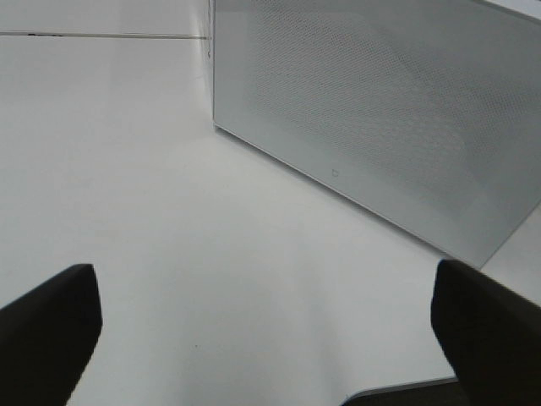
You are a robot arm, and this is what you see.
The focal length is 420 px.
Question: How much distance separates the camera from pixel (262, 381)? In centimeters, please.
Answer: 33.4 centimeters

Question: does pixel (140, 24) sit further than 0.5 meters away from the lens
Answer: yes

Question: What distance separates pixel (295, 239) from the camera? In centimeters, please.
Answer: 42.8 centimeters

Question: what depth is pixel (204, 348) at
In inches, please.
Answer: 13.7 inches

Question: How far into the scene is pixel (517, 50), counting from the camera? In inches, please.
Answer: 10.6 inches

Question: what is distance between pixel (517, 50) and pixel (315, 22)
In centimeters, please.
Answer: 15.1 centimeters

